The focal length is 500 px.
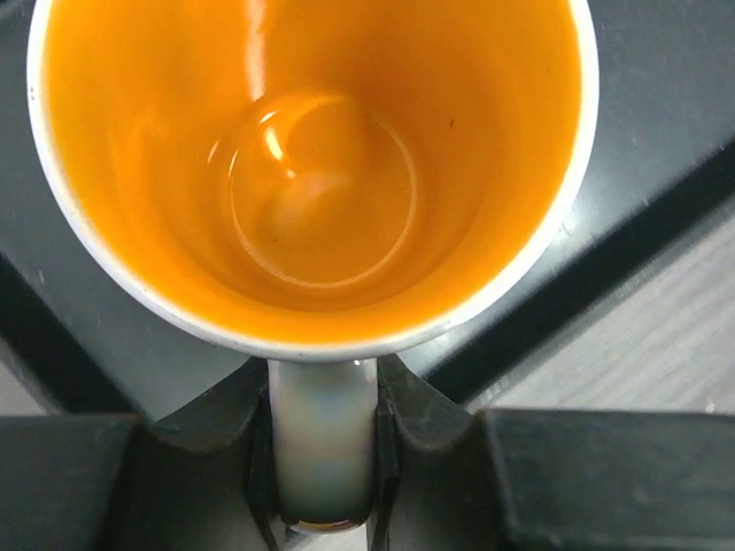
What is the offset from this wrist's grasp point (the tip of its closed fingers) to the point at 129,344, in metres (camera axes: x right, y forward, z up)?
(-0.082, 0.042, -0.009)

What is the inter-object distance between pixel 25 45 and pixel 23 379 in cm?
12.4

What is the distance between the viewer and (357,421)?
94mm

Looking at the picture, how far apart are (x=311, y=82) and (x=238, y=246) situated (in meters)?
0.050

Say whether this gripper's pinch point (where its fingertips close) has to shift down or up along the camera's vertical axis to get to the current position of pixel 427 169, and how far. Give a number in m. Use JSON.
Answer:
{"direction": "up", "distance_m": 0.048}

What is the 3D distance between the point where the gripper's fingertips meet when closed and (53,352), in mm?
111

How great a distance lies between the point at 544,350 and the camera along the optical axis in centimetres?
20.0

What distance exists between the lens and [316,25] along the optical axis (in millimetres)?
120

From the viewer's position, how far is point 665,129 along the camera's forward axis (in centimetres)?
21.1

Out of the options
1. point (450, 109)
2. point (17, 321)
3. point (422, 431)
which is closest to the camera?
point (422, 431)

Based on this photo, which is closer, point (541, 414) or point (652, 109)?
point (541, 414)

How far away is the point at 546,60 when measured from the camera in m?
0.085

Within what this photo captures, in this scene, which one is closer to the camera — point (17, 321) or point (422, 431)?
point (422, 431)

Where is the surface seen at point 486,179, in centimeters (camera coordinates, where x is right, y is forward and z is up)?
(2.4, 10.5, 2.0)

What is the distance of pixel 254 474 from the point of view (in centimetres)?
8.0

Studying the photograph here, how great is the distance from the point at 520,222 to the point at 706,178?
0.173m

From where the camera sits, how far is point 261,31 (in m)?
0.119

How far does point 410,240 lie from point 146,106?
0.074 metres

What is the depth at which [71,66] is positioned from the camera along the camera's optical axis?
0.076m

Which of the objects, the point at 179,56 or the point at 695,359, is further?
the point at 695,359

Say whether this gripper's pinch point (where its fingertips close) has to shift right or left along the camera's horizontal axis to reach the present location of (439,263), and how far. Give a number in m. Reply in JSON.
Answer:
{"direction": "right", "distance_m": 0.028}

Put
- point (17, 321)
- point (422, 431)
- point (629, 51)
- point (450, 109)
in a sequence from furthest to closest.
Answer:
point (629, 51) > point (17, 321) > point (450, 109) > point (422, 431)

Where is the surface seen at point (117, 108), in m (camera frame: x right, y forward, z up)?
(-0.047, 0.089, 0.031)

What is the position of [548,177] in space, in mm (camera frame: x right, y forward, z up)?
(29, 81, 16)

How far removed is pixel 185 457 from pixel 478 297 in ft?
0.147

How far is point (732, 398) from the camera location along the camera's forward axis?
0.227 metres

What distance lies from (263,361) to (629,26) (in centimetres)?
20.0
